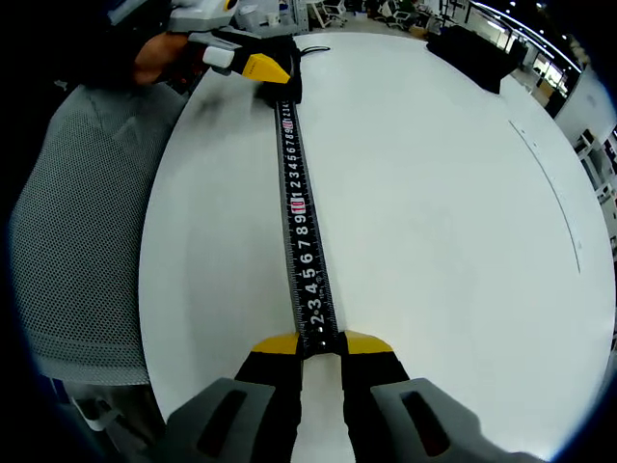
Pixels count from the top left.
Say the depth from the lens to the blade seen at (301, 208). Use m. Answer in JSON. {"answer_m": 0.149}
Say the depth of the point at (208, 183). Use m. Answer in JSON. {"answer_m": 0.176}
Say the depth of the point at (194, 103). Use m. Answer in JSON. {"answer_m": 0.248}
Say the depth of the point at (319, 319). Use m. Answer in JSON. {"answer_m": 0.117}
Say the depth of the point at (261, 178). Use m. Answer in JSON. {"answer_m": 0.172}
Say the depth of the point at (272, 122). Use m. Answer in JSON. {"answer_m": 0.199}
